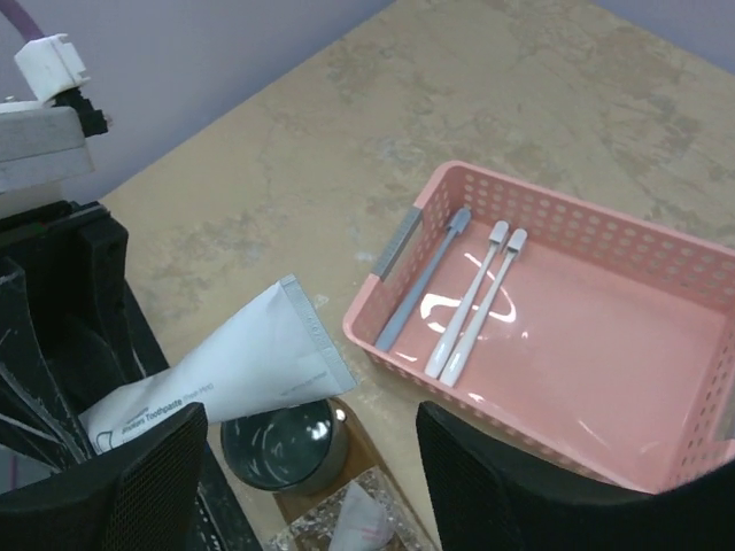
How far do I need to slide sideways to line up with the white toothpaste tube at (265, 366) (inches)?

Left 0.7 inches.

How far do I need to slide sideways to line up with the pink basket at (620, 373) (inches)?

Right 10.8 inches.

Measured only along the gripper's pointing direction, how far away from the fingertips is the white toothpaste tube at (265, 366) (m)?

Approximately 0.034 meters.

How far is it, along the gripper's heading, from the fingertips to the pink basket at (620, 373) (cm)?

Approximately 18.6 centimeters.

